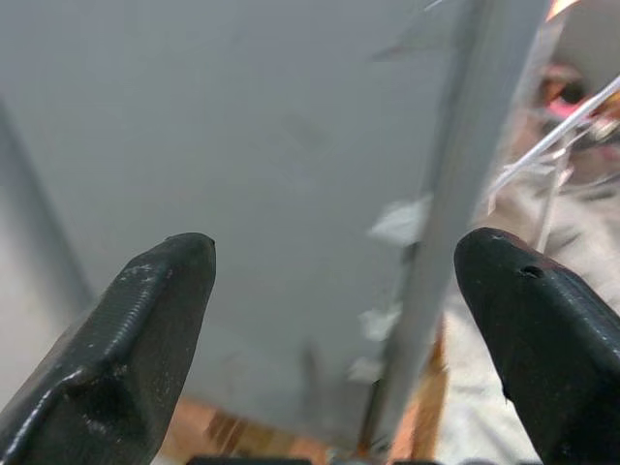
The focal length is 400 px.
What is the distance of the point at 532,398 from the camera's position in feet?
0.237

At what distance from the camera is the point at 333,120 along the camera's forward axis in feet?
0.929

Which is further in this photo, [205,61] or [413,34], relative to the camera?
[205,61]

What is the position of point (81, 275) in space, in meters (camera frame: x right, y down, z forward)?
(-0.306, 0.057, 0.524)

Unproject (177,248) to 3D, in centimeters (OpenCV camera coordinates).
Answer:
(-2.8, 0.3, 8.3)

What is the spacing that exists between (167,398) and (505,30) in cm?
25.1

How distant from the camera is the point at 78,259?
50.0 cm

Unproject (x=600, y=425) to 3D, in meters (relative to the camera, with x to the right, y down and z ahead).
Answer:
(0.043, 0.029, 0.059)

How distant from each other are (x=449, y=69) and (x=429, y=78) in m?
0.012

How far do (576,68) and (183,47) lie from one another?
991mm

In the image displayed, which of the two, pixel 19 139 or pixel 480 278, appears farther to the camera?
pixel 19 139

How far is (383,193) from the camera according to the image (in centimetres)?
30.6

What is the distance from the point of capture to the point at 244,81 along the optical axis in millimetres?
288

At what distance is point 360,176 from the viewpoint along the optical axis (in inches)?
11.92

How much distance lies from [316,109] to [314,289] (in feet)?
0.594

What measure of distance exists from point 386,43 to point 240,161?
148mm

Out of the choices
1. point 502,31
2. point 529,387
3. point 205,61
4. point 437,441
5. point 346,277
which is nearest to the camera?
point 529,387

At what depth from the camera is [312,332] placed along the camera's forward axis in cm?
43.7

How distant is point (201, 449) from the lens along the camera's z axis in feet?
2.227

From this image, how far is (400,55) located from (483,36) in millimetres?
48

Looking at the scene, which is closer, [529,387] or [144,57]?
[529,387]

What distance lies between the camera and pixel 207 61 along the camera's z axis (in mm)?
287

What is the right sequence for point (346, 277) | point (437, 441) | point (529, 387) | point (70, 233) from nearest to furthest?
1. point (529, 387)
2. point (346, 277)
3. point (70, 233)
4. point (437, 441)
